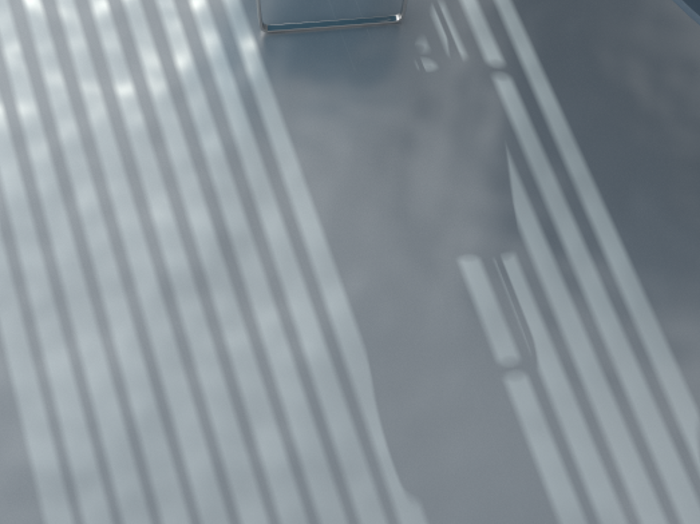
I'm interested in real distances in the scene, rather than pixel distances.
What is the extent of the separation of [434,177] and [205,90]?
663mm

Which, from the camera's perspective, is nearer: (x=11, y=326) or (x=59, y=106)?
(x=11, y=326)

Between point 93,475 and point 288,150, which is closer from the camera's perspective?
point 93,475

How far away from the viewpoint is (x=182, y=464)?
113 inches

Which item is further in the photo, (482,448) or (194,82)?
(194,82)

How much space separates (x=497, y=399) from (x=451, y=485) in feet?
0.79

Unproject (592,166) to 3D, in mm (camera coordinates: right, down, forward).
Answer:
(631, -252, 3148)

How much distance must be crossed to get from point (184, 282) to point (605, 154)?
115 cm

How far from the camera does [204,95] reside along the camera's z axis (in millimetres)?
3190

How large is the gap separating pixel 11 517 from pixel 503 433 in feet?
3.94

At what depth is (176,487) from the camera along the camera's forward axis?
9.38ft

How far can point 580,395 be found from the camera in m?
2.96

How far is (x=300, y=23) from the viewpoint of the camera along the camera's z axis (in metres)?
3.25

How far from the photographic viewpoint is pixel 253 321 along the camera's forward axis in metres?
2.99

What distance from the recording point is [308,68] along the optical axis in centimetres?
322

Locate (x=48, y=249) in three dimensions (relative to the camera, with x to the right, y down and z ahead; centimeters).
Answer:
(-78, -3, 304)

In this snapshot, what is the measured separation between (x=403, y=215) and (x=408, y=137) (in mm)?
226

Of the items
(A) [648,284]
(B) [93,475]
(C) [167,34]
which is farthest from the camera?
(C) [167,34]

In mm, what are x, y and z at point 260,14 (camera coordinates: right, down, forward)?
(-240, -666, 3151)

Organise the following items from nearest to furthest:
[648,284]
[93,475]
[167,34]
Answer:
[93,475] < [648,284] < [167,34]

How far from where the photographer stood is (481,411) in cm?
294

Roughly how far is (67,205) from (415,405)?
3.42 feet

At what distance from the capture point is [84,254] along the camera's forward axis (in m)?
3.04
